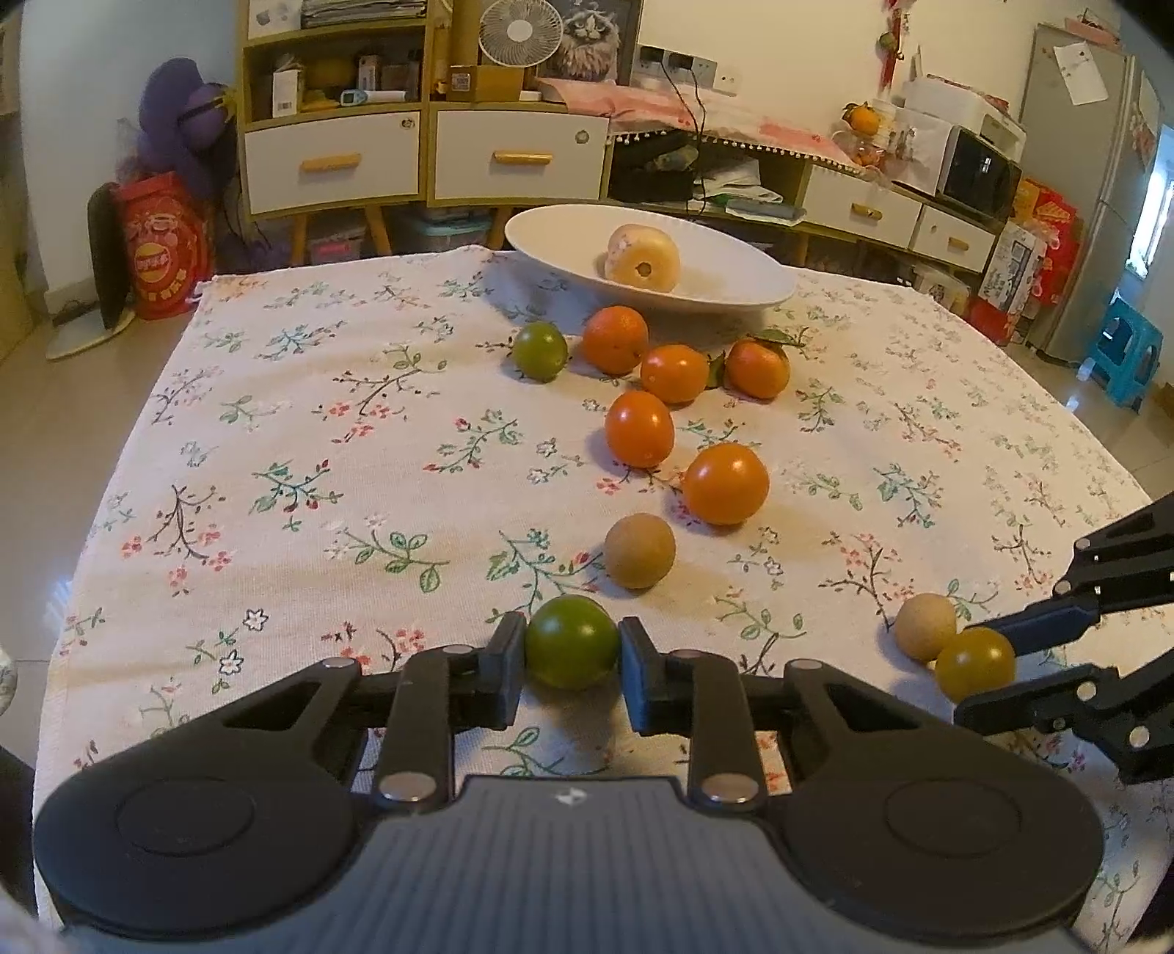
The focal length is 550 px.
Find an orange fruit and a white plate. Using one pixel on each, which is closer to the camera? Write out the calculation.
Orange fruit: pixel (727, 481), depth ≈ 20.9 cm
White plate: pixel (727, 276), depth ≈ 39.1 cm
Compare the depths: 20.9 < 39.1
Closer: orange fruit
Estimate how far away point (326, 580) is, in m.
0.176
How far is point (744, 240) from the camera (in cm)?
125.0
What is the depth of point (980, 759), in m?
0.052
